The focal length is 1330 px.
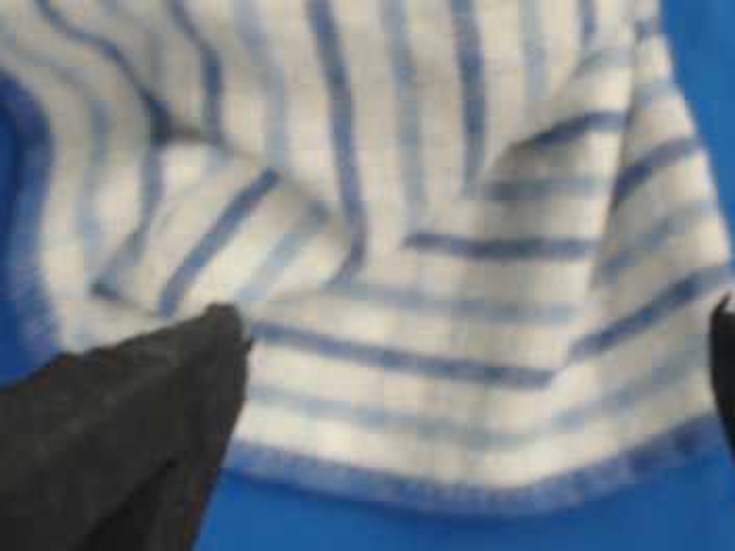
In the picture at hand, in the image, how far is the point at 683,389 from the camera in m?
0.289

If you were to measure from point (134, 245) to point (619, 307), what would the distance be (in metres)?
0.107

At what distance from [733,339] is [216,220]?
0.164 metres

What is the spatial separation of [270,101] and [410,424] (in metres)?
0.077

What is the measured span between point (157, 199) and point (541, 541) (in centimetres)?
11.3

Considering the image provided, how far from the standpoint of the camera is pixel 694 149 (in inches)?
11.82

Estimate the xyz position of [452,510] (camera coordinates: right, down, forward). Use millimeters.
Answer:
(18, 52, 290)

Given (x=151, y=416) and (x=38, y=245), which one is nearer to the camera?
(x=151, y=416)

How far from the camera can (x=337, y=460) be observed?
0.294m

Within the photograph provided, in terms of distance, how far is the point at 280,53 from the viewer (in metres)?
0.286

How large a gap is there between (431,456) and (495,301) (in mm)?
37

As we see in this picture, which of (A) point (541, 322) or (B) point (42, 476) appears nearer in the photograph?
(B) point (42, 476)

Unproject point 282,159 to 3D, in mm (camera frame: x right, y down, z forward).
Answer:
(-18, -25, 293)

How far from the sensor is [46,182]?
300 mm

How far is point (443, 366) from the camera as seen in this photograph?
29.3 centimetres

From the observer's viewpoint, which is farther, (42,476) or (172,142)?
(172,142)

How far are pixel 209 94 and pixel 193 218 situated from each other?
1.06 inches

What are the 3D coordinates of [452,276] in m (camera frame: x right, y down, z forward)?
(0.019, 0.000, 0.294)

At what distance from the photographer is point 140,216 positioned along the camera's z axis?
0.967 ft

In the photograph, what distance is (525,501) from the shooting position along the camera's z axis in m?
0.289

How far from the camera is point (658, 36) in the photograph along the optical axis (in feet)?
1.011
